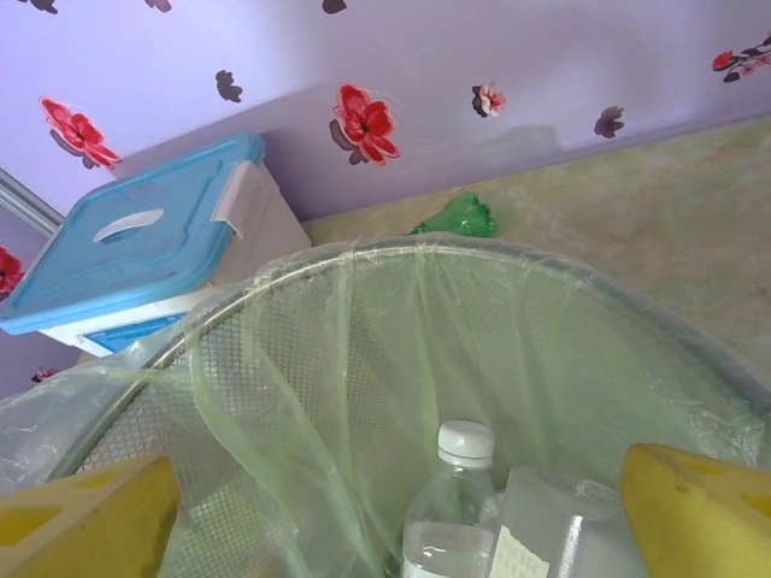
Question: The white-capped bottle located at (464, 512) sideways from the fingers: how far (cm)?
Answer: 4.1 centimetres to the right

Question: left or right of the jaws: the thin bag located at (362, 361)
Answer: Left

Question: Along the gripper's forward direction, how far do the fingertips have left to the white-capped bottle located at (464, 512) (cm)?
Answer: About 12.0 centimetres

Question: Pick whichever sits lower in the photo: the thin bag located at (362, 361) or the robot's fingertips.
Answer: The robot's fingertips

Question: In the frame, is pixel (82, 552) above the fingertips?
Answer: No

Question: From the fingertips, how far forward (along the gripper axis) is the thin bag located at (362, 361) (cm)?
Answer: About 12.8 centimetres

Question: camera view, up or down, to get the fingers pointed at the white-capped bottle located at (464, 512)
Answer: Down

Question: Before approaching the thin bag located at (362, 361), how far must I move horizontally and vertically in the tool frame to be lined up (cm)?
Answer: 1.5 centimetres to the left; 5.8 centimetres down

